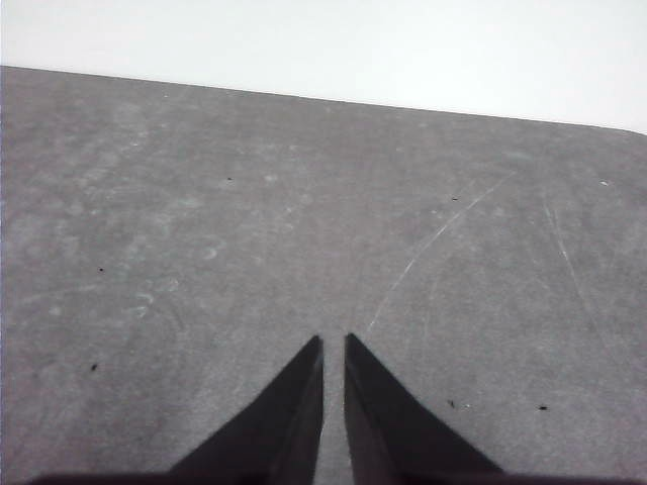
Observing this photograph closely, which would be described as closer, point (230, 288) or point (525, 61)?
point (230, 288)

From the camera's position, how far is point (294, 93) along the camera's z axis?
68.9cm

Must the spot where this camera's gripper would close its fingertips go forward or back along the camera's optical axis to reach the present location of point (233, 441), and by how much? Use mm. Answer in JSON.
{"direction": "back", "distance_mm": 49}

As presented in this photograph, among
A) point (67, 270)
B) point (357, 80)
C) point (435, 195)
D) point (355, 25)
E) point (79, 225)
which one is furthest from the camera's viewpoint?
point (357, 80)

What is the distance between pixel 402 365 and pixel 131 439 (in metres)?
0.150

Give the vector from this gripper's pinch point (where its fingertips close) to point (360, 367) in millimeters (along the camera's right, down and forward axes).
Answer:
(5, -2, -22)

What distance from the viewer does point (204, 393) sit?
0.794 feet

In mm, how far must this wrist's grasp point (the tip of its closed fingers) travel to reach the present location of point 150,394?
157

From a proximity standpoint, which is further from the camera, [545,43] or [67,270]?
[545,43]

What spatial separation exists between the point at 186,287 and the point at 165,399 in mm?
90

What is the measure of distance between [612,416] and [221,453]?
0.266 metres

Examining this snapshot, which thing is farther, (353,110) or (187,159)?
(353,110)

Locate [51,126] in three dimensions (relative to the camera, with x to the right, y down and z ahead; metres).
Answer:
(-0.306, -0.125, 0.500)

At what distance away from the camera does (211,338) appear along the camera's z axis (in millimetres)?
274

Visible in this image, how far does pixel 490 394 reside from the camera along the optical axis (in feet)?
0.864

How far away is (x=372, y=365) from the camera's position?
10.2cm

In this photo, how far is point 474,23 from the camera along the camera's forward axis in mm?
635

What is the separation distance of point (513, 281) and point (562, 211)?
15.5 cm

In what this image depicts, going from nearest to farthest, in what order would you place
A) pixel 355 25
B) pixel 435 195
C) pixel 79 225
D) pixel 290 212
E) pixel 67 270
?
pixel 67 270, pixel 79 225, pixel 290 212, pixel 435 195, pixel 355 25

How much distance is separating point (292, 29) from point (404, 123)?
205 mm

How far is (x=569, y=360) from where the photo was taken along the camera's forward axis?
0.292 meters

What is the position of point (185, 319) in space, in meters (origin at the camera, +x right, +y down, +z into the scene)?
(-0.091, 0.049, 0.285)

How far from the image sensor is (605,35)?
2.095 feet

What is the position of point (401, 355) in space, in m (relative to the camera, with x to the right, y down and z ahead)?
(0.043, 0.070, 0.281)

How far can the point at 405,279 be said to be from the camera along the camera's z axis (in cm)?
34.4

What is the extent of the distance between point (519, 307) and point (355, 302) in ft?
0.393

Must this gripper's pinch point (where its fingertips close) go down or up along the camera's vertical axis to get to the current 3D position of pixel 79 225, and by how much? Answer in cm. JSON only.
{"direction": "up", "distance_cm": 4.1}
